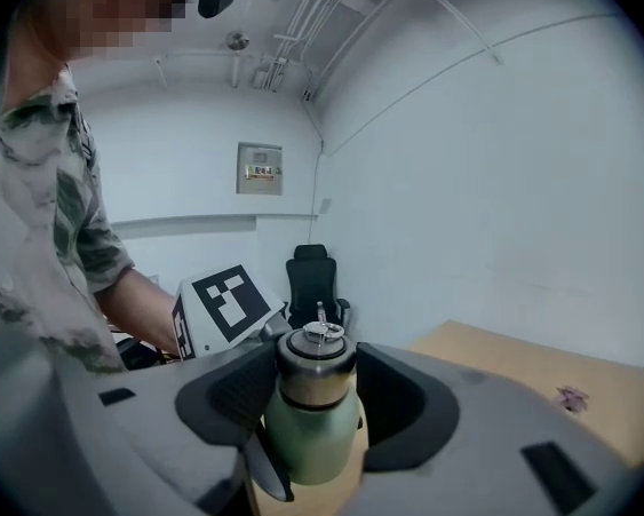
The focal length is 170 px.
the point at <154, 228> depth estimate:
1.36 metres
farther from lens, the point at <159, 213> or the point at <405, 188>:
The point at <159, 213>
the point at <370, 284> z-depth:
1.49 metres
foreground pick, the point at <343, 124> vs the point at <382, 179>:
The point at <382, 179>
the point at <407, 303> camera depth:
1.14 metres
